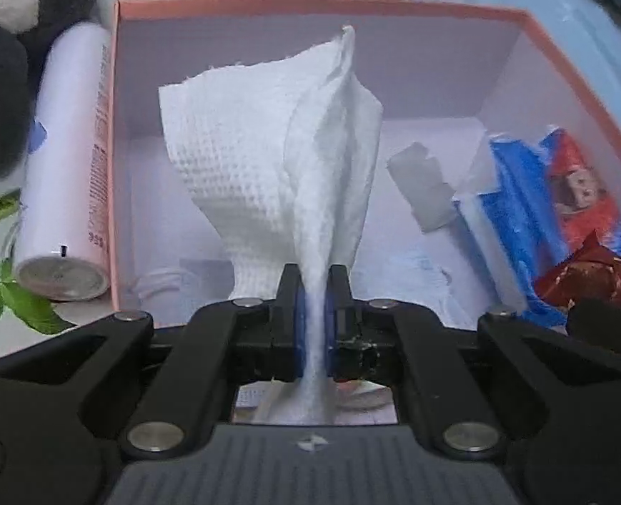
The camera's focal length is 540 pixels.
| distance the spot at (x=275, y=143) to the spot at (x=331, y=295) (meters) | 0.067 |
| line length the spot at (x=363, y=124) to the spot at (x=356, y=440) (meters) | 0.143 |
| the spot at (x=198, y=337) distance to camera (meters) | 0.092 |
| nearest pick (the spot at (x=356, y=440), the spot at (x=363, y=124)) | spot at (x=356, y=440) |
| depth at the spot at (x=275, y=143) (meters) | 0.173 |
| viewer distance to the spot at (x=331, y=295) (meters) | 0.126 |
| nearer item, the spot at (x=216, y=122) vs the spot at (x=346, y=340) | spot at (x=346, y=340) |
